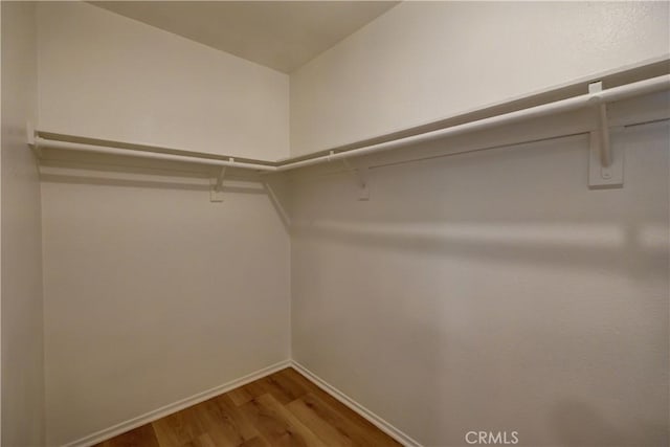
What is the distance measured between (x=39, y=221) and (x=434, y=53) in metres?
2.02

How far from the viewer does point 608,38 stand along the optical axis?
0.89 m

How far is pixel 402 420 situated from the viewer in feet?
4.95

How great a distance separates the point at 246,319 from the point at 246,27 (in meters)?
1.92

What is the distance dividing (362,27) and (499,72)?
3.01 ft

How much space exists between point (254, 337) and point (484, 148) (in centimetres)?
194

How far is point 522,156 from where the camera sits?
1.07m

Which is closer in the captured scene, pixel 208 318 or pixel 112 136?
pixel 112 136

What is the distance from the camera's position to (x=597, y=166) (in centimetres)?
91

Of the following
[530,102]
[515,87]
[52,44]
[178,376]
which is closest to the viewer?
[530,102]

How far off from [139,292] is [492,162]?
76.9 inches

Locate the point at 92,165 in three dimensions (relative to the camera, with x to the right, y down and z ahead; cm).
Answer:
(-128, -30, 147)

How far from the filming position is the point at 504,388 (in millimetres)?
1146

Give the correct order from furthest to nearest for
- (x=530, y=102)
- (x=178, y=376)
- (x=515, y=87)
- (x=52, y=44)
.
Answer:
1. (x=178, y=376)
2. (x=52, y=44)
3. (x=515, y=87)
4. (x=530, y=102)

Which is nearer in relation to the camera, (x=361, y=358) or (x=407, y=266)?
(x=407, y=266)

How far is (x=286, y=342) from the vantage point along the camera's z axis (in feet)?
7.49

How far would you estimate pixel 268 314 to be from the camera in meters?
2.18

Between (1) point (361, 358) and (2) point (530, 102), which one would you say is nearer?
(2) point (530, 102)

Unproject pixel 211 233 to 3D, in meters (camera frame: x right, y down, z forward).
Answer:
(-0.82, 0.07, 1.87)

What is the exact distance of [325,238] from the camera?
196cm

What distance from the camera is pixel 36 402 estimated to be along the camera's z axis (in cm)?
118

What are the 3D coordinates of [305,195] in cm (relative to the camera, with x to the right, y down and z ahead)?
(-23, -22, 213)

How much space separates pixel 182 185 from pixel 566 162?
193cm
